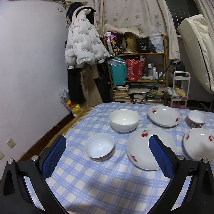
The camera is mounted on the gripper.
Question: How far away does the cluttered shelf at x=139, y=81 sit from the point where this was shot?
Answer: The camera is 111.3 cm from the cluttered shelf at x=139, y=81.

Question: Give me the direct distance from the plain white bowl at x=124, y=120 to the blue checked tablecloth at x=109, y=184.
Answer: I'd say 31.2 cm.

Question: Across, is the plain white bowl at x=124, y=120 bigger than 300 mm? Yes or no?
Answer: no

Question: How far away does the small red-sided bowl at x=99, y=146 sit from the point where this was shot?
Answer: It's about 38.7 cm away.

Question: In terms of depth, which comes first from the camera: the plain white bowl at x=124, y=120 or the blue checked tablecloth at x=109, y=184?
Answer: The blue checked tablecloth, I think.

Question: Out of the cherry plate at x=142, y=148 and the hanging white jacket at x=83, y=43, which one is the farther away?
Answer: The hanging white jacket, it's more distant.

